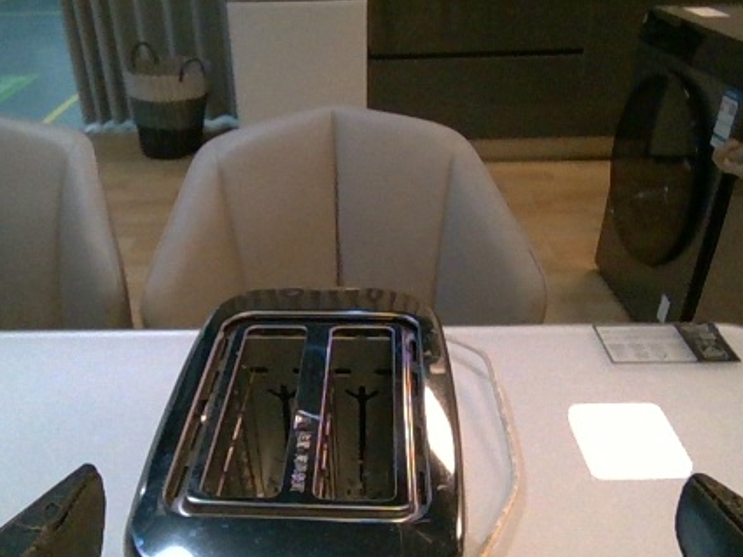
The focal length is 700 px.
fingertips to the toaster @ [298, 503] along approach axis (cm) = 15.6
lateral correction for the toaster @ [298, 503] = left
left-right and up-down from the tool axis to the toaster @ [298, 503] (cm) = left 2.4 / down 15.1
